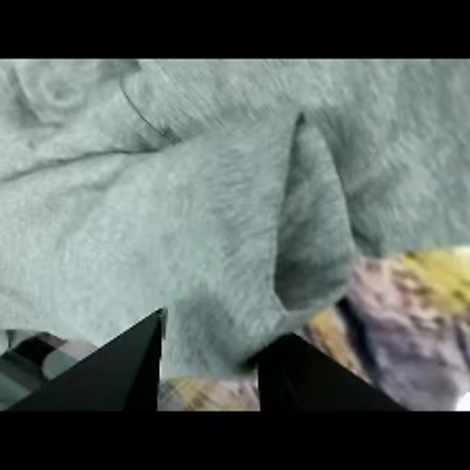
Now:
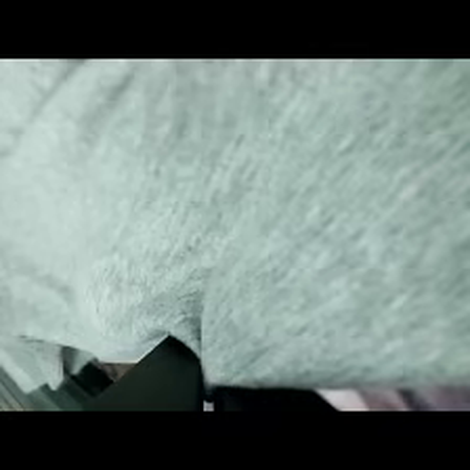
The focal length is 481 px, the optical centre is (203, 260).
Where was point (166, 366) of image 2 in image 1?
on the gripper
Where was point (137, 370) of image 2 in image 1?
on the gripper
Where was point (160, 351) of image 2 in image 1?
on the gripper
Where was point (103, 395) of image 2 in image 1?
on the gripper
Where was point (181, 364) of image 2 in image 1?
on the gripper
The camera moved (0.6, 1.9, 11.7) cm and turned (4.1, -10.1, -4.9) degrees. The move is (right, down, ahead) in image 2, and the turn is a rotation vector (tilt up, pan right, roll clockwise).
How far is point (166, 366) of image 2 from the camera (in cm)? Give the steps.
Match in image 1: it moves with the camera, so can't triangulate
Depth ≈ 14.8 cm
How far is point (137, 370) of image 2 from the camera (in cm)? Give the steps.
Match in image 1: it moves with the camera, so can't triangulate
Depth ≈ 14.5 cm
